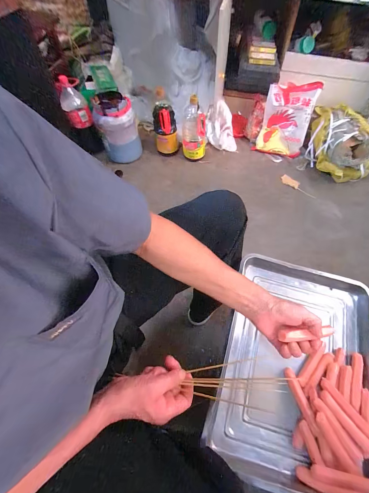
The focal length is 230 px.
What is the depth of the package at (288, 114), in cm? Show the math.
Opposite edges: (307, 83), (287, 157)
Physical size ≈ 37.3 cm
Size in the image = √((307 − 287)² + (157 − 83)²) = 77 px
Depth = focal length × physical size / size in the image = 230 × 37.3 / 77 = 111.4 cm
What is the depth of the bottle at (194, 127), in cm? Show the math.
Opposite edges: (194, 94), (194, 161)
Physical size ≈ 31.1 cm
Size in the image = 161 − 94 = 67 px
Depth = focal length × physical size / size in the image = 230 × 31.1 / 67 = 106.8 cm
